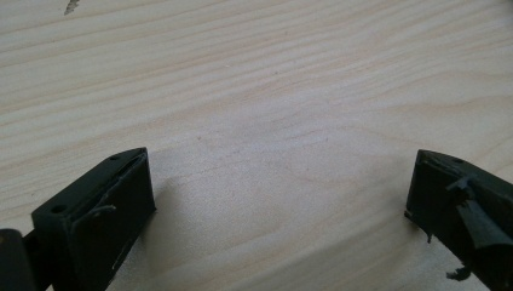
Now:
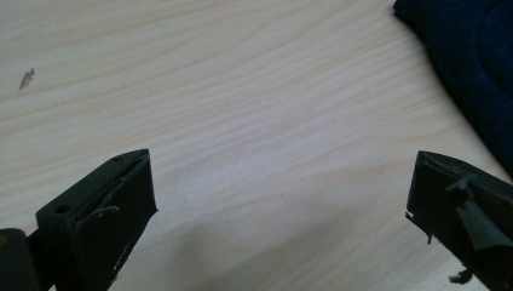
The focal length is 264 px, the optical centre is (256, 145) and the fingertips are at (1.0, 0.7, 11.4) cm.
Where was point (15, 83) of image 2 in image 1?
[60, 8]
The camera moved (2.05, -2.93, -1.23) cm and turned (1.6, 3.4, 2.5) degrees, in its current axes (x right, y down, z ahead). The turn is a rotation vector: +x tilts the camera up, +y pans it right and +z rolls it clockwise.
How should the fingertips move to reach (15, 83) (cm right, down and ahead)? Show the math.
Same point in image 1: (60, 8)
Lens distortion: small
With the camera's turn undone = (60, 8) rotated by (-1.6, -3.4, -2.5) degrees = (32, 20)
Shift in y = 20 - 83 = -63 px
Pixels from centre = 20 - 145 = -125 px
Depth = (focal length · move down - pixels from centre · move ahead) / shift = (264 · (-2.93) - (-125) · (-1.23)) / (-63) = (-773.52 - 153.75) / (-63) = -927.27 / (-63) = 14.7 cm
Right of the camera ≈ -13.6 cm
Down from the camera ≈ -3.5 cm
From the fingertips = (right, down, depth) - fingertips = (-13.6, -3.5, 14.7) - (1.0, 0.7, 11.4) = (-14.6, -4.2, 3.3) cm
Between the fingers? no
